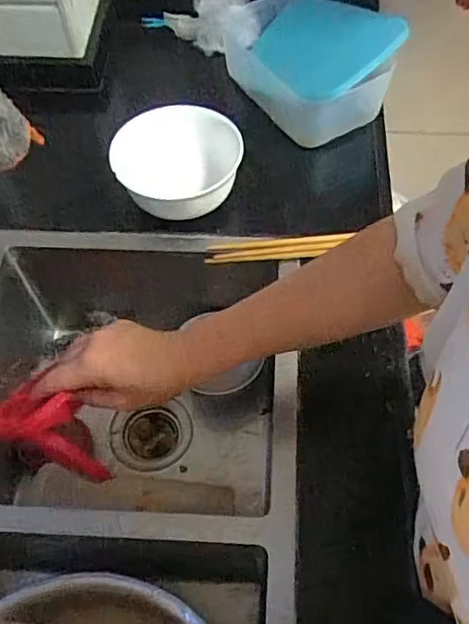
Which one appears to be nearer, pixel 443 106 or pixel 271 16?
pixel 271 16

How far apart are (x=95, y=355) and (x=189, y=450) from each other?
0.963 feet

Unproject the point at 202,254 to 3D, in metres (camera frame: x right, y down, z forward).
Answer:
(-0.037, -0.064, 0.668)

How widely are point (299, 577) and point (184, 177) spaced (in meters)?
0.464

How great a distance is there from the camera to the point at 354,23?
75.4 centimetres

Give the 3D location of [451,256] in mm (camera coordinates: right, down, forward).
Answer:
(145, -34, 375)

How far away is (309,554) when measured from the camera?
0.464 meters

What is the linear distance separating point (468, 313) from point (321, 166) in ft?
1.597

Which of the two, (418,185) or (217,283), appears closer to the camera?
(217,283)

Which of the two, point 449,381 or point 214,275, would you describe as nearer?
point 449,381

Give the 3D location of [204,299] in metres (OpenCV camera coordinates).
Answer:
(-0.039, -0.012, 0.733)

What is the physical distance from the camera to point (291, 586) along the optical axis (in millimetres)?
449

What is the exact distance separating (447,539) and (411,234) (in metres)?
0.216

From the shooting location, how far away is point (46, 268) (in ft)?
2.330

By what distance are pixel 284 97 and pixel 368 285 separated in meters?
0.442

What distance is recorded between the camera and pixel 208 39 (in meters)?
0.845

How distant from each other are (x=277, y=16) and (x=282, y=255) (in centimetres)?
38.8

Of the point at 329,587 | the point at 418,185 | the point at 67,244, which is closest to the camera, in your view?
the point at 329,587

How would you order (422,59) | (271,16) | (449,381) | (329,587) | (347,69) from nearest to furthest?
1. (449,381)
2. (329,587)
3. (347,69)
4. (271,16)
5. (422,59)

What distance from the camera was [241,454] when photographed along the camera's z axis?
698 millimetres

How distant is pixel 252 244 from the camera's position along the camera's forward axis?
2.152 ft

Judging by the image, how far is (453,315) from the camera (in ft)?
1.086

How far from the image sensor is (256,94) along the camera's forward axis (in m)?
0.803
